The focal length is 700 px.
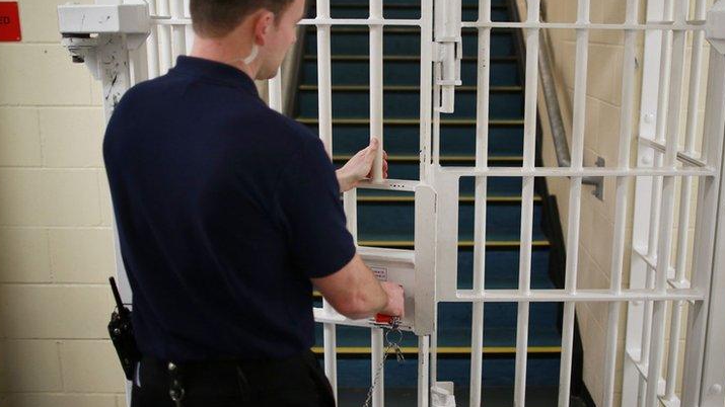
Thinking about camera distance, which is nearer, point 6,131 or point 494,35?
point 6,131

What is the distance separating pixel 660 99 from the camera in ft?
7.31

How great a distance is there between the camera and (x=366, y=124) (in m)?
3.78

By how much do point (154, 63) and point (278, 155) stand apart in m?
0.87

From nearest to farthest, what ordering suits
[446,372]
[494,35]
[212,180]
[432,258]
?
1. [212,180]
2. [432,258]
3. [446,372]
4. [494,35]

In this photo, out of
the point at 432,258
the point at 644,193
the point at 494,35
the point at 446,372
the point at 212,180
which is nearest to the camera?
the point at 212,180

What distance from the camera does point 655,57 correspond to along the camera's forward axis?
239 cm

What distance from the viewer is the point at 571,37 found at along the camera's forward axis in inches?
125

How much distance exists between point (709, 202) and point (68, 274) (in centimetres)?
228

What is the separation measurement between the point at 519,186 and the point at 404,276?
6.94ft

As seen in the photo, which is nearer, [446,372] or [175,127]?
[175,127]

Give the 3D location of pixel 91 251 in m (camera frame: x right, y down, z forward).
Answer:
(-1.04, 0.18, 2.77)

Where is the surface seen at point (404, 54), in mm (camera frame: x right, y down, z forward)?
(263, -940, 4392)

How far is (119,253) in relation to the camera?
1.90m

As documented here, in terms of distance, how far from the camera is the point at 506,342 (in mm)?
3140

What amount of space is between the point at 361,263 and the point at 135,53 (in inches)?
33.8

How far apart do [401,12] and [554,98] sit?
5.44 ft

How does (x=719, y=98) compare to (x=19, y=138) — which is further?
(x=19, y=138)

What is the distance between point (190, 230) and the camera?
124cm

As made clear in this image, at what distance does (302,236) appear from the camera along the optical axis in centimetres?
126

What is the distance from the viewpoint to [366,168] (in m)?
1.71

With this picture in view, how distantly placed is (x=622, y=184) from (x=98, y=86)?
6.13 feet

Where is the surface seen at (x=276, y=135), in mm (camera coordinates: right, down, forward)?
(-145, -116, 1201)
